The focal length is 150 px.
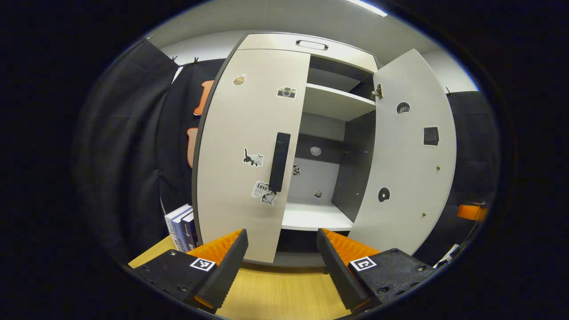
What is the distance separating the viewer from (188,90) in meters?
0.732

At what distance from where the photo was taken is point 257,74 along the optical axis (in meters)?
0.331

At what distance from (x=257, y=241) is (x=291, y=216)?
0.152 meters

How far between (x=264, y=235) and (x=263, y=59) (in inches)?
24.04

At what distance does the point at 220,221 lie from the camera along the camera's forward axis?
0.365m

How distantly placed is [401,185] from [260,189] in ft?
1.124

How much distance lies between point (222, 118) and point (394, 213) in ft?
1.645

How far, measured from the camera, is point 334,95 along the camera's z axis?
1.186 feet

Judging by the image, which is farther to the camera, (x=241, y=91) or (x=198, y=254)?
(x=241, y=91)

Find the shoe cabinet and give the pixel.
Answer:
(311, 49)

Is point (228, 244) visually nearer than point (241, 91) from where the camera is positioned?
Yes

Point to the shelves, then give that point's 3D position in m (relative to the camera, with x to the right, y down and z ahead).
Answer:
(338, 102), at (0.179, -0.219, 0.406)

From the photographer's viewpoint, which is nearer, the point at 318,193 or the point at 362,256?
the point at 362,256

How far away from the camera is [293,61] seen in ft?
1.086

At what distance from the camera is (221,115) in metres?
0.337

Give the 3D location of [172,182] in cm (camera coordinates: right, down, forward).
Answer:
(-80.5, 17.2, 78.5)

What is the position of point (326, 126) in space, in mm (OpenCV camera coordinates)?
(199, -188, 625)

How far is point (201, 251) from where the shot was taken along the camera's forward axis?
3.14 inches

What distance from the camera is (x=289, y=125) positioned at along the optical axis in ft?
1.131
